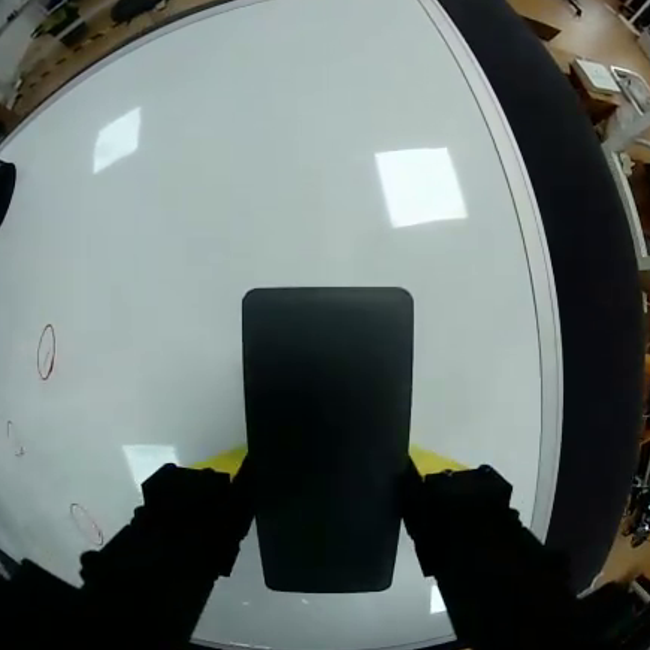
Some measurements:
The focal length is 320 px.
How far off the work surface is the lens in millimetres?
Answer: approx. 154 millimeters
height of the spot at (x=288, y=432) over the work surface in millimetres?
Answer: approx. 59 millimeters
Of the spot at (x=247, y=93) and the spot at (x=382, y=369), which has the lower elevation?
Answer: the spot at (x=247, y=93)
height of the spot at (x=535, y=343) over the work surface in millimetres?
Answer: approx. 0 millimeters
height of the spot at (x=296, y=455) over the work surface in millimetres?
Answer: approx. 59 millimeters
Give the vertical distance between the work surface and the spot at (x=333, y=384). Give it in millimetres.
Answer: approx. 58 millimeters
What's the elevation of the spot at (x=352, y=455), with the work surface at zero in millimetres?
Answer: approx. 59 millimeters
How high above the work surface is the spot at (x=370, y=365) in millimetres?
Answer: approx. 57 millimeters
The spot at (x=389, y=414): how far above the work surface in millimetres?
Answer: approx. 57 millimeters
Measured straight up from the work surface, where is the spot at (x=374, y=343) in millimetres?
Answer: approx. 57 millimeters
